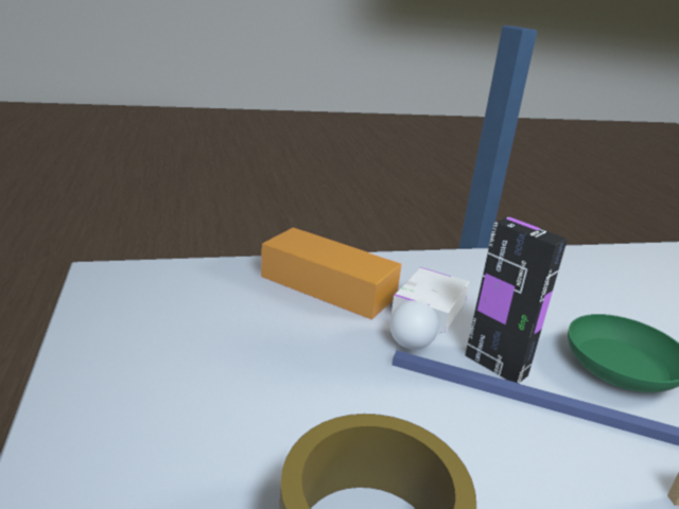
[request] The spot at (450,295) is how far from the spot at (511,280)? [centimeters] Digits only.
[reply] 10
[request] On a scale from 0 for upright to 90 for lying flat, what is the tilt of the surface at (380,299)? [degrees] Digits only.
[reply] 0
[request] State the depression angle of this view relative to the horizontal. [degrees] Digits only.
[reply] 26
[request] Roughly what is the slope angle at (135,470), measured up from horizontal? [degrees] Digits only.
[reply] 0
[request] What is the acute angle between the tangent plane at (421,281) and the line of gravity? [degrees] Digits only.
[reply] 90
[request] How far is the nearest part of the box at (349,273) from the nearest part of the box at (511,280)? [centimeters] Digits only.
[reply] 9
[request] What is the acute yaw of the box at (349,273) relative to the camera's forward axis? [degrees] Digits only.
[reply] 61
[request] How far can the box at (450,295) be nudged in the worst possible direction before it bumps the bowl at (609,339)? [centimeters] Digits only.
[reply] 9
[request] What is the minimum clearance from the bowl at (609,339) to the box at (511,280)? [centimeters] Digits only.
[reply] 4
